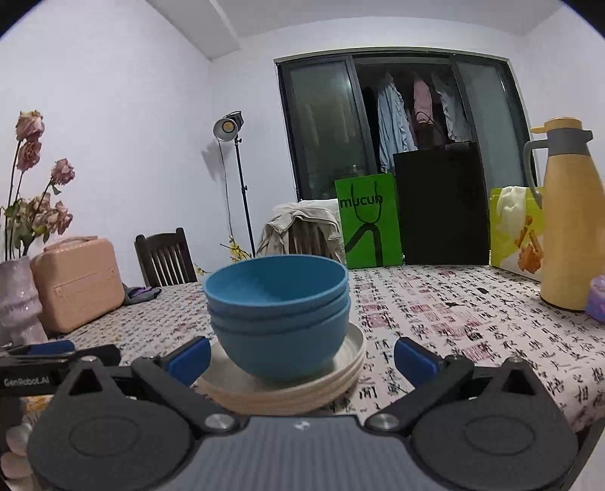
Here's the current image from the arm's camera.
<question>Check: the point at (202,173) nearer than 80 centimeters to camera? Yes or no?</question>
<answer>no</answer>
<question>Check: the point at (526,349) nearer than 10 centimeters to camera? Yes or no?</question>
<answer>no</answer>
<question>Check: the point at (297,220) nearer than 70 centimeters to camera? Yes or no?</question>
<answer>no</answer>
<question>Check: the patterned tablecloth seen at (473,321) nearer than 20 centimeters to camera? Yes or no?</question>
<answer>no</answer>
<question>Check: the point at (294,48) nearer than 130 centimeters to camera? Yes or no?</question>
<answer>no</answer>
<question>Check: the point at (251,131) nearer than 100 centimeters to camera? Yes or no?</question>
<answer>no</answer>
